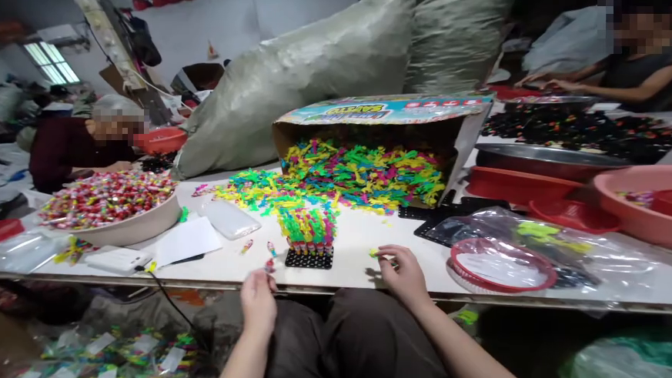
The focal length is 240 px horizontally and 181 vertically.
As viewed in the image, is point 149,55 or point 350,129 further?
point 149,55

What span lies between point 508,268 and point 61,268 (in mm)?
978

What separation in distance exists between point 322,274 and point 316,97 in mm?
786

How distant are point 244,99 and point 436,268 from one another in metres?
0.845

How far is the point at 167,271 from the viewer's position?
443 millimetres

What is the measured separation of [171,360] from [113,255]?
0.504m

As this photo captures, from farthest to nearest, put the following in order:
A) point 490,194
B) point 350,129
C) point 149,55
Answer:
point 149,55
point 350,129
point 490,194

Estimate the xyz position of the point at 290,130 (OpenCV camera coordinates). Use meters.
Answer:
(-0.150, -0.242, 0.782)

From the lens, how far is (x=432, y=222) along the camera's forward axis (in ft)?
2.108

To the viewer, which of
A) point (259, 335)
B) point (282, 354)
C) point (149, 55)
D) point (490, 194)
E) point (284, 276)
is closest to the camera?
point (259, 335)

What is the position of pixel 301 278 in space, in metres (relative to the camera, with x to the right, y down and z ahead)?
(-0.067, 0.234, 0.447)

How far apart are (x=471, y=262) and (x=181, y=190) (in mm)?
932

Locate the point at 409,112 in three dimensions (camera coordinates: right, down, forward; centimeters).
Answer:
(15.5, -22.3, 63.5)

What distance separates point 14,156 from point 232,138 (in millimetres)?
3021

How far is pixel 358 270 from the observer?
1.567 ft

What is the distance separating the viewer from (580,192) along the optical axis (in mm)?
709

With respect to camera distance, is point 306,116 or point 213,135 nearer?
point 306,116

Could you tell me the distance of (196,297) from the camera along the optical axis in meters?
0.874

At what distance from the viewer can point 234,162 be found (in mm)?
944

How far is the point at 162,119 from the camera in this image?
1549 mm

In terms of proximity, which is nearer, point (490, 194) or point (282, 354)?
point (282, 354)

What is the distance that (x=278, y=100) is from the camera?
33.69 inches

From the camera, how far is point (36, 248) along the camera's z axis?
0.491 m
